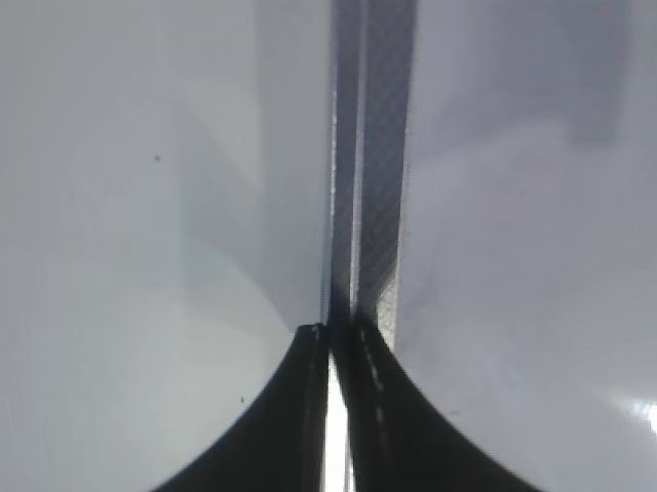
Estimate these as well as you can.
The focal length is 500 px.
camera-to-surface at (516, 48) distance - 11.1 cm
range to the surface at (468, 210) - 11.6 cm
more remote of the surface at (148, 112) and the surface at (154, 449) - The surface at (154, 449)
camera depth of the surface at (93, 125) - 11.8 cm
depth of the surface at (98, 163) - 12.1 cm
the surface at (153, 297) observed depth - 13.2 cm
